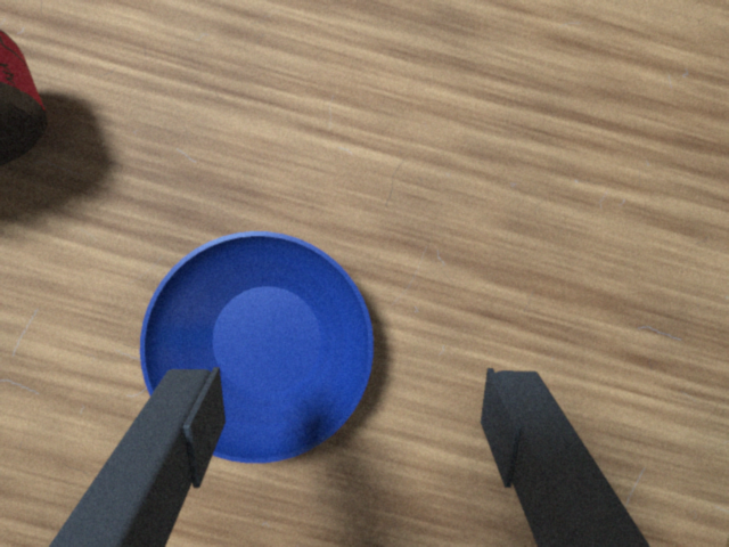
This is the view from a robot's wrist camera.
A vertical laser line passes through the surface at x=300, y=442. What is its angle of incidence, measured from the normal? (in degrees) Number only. 60
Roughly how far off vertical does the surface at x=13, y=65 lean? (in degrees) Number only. 1
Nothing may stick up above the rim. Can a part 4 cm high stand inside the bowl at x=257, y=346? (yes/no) No
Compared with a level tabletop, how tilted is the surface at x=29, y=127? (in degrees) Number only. 90
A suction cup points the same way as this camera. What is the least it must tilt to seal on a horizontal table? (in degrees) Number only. 3
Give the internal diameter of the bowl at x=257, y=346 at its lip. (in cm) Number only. 9
